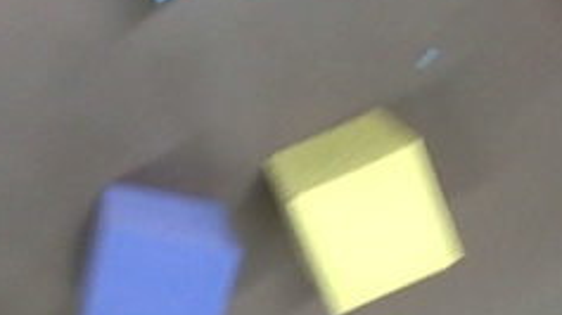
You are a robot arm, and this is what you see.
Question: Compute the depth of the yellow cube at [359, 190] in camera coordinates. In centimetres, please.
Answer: 40.4cm

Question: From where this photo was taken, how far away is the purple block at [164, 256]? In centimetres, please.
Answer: 40.6cm

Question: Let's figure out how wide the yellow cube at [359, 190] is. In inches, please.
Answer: 2.6in

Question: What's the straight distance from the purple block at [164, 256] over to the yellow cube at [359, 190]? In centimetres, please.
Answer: 9.0cm

